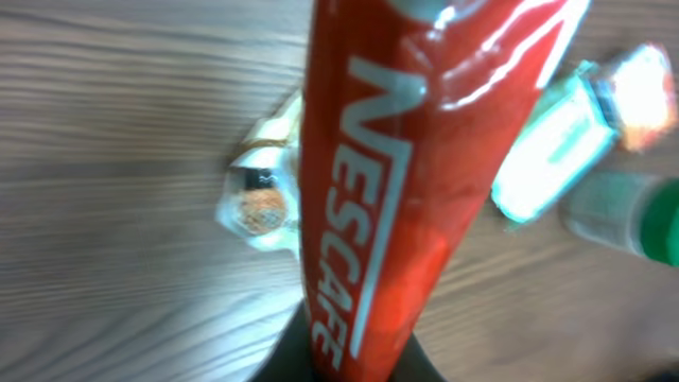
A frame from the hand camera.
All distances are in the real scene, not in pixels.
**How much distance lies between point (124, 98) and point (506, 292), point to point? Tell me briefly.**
I'd say 0.331 meters.

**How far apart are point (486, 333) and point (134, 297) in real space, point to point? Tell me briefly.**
approx 0.290 meters

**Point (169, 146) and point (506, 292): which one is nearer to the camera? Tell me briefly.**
Point (169, 146) is closer to the camera.

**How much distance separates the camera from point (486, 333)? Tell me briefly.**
Looks like 0.317 meters.

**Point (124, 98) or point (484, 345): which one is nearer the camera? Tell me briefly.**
Point (124, 98) is closer to the camera.

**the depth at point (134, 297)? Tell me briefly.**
Point (134, 297) sits about 0.206 meters away.

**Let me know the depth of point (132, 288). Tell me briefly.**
Roughly 0.204 meters.

